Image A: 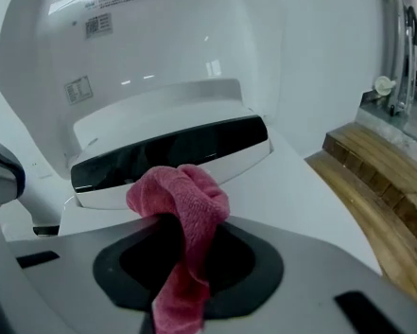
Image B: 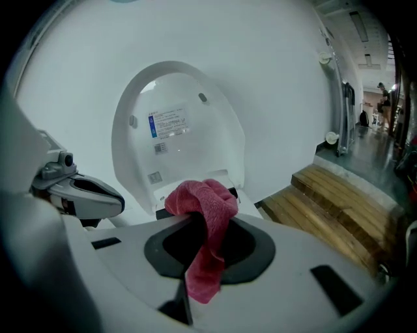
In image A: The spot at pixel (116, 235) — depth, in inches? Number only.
2.6

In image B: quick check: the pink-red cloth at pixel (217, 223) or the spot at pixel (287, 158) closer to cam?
pink-red cloth at pixel (217, 223)

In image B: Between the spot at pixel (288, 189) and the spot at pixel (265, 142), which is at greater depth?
spot at pixel (288, 189)

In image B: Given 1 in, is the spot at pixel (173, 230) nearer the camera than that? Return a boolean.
false

